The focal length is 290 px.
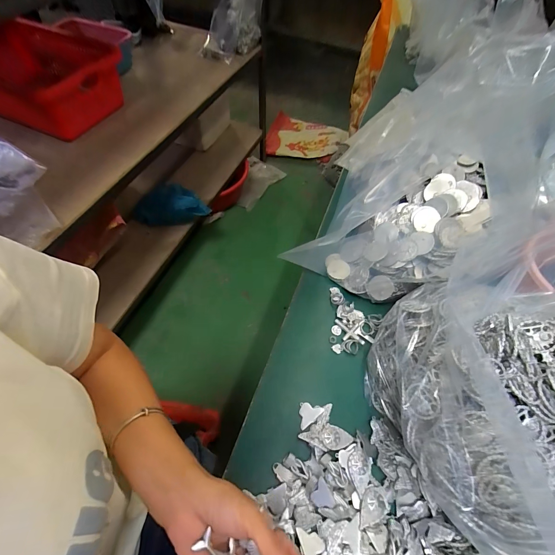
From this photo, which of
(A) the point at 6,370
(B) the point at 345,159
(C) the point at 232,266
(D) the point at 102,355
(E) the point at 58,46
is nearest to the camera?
(A) the point at 6,370

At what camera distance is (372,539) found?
303mm

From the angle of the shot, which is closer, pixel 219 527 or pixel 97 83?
pixel 219 527

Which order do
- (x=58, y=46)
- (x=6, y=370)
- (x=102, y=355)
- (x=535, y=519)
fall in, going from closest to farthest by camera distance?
(x=6, y=370), (x=535, y=519), (x=102, y=355), (x=58, y=46)

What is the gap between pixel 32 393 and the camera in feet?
0.603

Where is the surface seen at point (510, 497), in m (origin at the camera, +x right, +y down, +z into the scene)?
(0.199, 0.188, 0.247)

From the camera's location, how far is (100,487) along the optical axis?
0.211 m

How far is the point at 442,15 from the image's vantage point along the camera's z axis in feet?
2.682

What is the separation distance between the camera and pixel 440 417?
0.285m

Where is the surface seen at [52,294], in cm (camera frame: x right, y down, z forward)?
(-19.9, 1.5, 25.6)

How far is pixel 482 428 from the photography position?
0.855 ft

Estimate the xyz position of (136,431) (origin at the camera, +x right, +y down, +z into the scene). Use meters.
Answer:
(-0.139, 0.152, 0.285)

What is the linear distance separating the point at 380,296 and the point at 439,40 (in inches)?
33.51

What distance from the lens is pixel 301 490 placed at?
32.5 cm

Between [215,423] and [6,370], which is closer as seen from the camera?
[6,370]

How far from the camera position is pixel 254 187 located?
155.9 centimetres

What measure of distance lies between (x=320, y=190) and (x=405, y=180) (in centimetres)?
107.6

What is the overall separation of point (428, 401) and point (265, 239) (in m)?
1.106

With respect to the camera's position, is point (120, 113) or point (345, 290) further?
point (120, 113)

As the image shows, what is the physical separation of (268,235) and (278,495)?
1119 mm

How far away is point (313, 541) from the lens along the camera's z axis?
0.984ft

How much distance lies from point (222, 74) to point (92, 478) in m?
1.102

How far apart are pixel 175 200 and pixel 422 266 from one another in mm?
875
